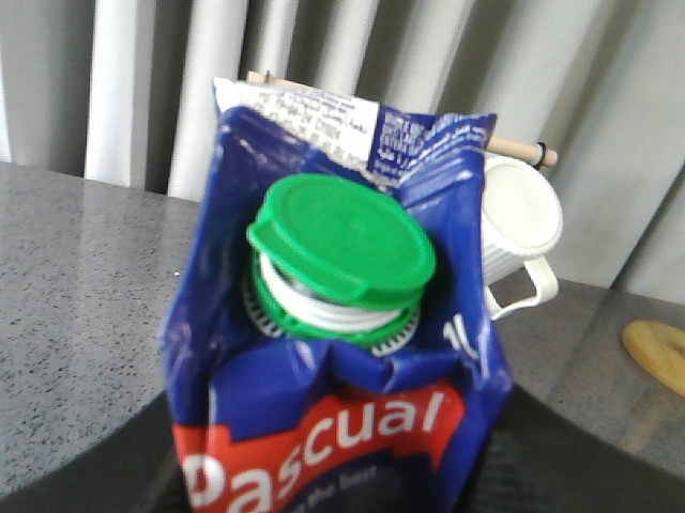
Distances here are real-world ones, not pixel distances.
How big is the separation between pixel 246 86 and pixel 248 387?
66mm

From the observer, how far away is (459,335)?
0.272ft

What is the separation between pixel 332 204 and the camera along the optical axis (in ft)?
0.296

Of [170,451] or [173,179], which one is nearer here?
[170,451]

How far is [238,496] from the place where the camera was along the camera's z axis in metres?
0.071

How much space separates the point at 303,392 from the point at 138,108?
19.68 inches

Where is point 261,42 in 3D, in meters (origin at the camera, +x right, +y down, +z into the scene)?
(-0.075, -0.179, 0.491)

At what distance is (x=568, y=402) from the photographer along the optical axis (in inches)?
17.49

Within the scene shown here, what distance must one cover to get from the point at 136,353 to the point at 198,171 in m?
0.245

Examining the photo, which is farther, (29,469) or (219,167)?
(29,469)

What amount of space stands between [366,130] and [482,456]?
0.234 ft

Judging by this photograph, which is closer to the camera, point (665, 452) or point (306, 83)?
point (665, 452)

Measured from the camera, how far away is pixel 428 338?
90 mm

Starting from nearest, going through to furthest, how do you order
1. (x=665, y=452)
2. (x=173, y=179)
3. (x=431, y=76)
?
(x=665, y=452) < (x=431, y=76) < (x=173, y=179)

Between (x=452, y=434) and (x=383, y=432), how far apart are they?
0.48 inches

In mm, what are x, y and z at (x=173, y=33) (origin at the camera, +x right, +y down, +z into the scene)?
(-162, -193, 509)

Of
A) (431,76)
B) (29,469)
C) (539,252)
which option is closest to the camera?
(29,469)

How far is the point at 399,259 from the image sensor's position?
0.085 metres

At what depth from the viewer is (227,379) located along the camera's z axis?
0.073m

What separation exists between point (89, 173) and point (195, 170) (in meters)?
0.106

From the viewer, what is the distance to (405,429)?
0.083 metres

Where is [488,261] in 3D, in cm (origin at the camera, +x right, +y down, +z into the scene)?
(9.9, 1.8, 36.0)

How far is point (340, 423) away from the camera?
0.079 m
